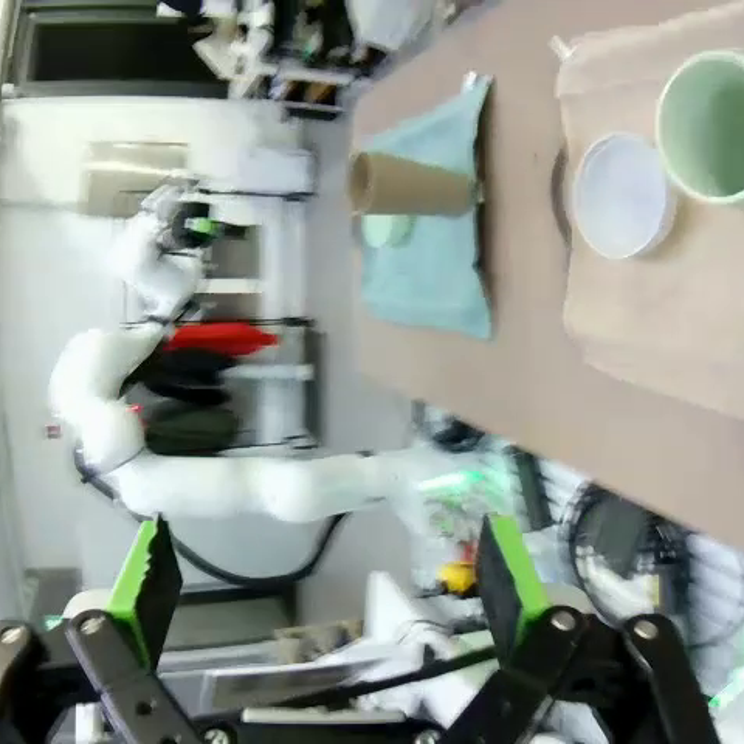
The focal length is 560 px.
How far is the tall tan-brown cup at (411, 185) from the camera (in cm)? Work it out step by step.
True size ≈ 6.8 cm
Edge pixels: (411, 161), (411, 213)
Apparent size = 213 − 161 = 52 px
Depth = focal length × true size / apparent size = 560 × 6.8 / 52 = 73.2 cm
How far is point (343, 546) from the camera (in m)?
3.986
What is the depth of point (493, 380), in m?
0.722
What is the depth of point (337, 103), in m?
3.447
